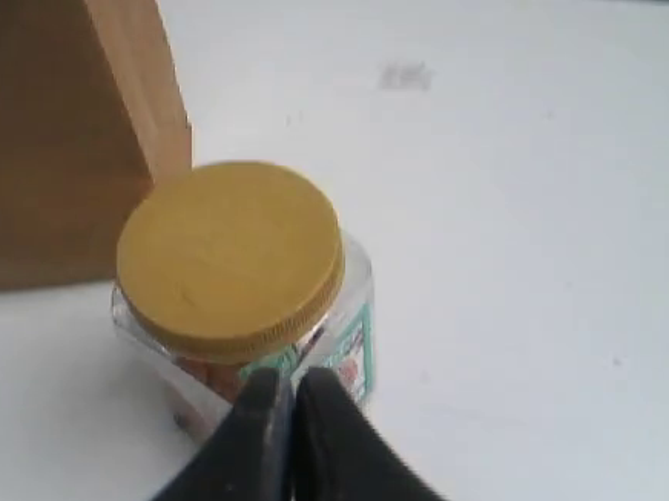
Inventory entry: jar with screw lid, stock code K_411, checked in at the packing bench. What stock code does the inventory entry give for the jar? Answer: K_411
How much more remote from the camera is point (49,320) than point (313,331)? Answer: 0.178 meters
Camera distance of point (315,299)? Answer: 0.293 meters
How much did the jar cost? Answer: I can't tell from the photo.
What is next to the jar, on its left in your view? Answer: A brown, box-like object
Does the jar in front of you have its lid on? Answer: Yes, the jar has its lid on.
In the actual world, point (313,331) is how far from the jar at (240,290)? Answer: 0.035 meters
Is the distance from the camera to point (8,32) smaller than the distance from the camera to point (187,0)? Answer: yes
